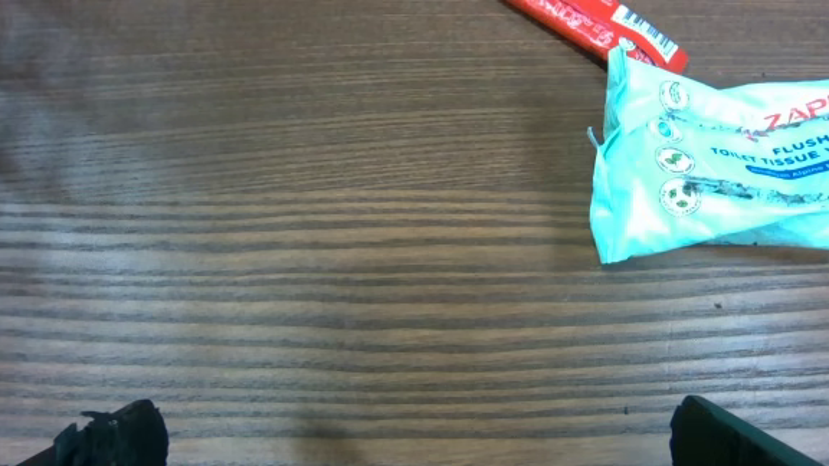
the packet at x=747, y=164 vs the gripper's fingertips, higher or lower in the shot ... Higher
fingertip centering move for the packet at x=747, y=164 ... Right by 11.7 centimeters / up by 2.9 centimeters
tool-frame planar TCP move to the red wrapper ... Right by 7.4 centimeters / up by 7.6 centimeters
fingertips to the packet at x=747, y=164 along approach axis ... 9.9 centimeters
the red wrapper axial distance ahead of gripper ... 16.0 centimeters
